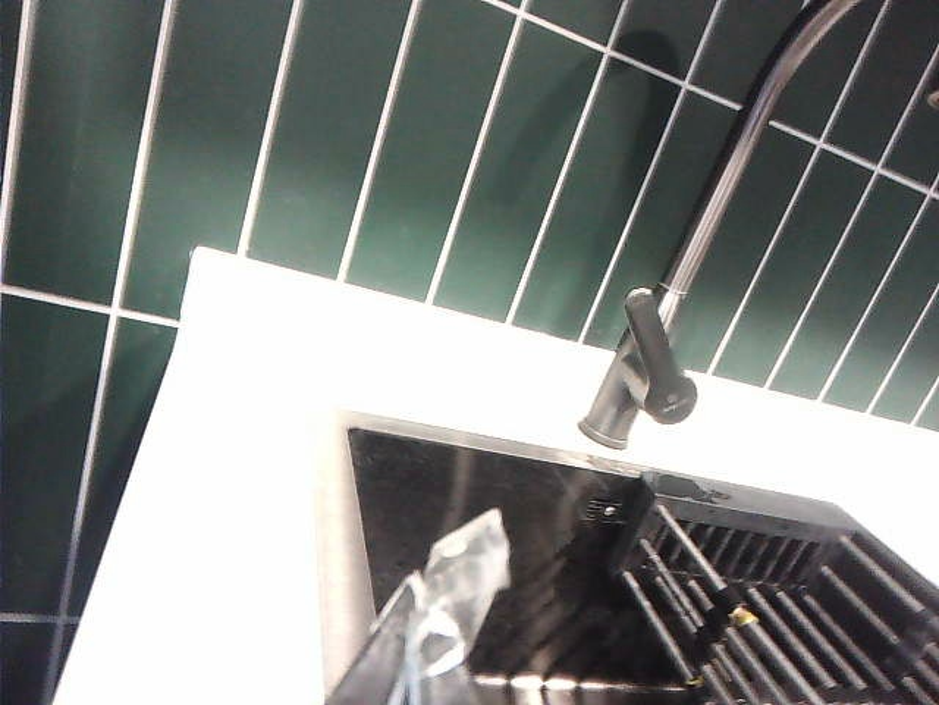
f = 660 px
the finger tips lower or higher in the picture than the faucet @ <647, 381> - lower
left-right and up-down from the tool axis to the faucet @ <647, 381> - 5 inches right / 7 inches down
